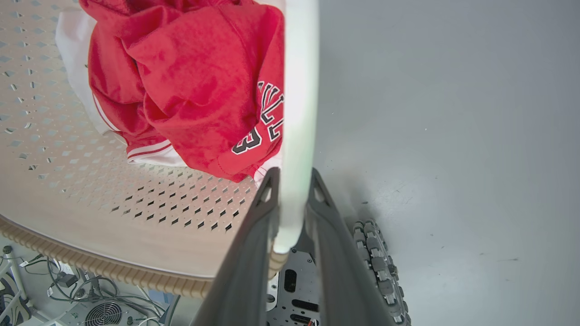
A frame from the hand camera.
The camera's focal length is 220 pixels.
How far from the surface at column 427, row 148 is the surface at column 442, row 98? 5.4 cm.
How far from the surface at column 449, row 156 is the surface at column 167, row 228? 28.6 cm.
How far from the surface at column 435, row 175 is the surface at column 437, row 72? 11.0 cm.
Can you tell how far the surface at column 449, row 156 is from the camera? 23.6 cm.
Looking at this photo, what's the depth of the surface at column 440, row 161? 24.0 cm.
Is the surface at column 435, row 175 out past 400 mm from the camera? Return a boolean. False
